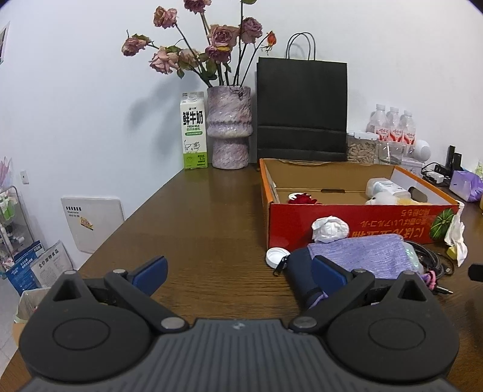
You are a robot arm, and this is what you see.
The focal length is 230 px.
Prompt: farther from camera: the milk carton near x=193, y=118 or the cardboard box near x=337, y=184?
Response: the milk carton

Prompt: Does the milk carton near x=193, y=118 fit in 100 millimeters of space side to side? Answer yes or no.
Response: yes

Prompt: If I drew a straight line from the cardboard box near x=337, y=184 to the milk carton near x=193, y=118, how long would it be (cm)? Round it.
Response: 43 centimeters

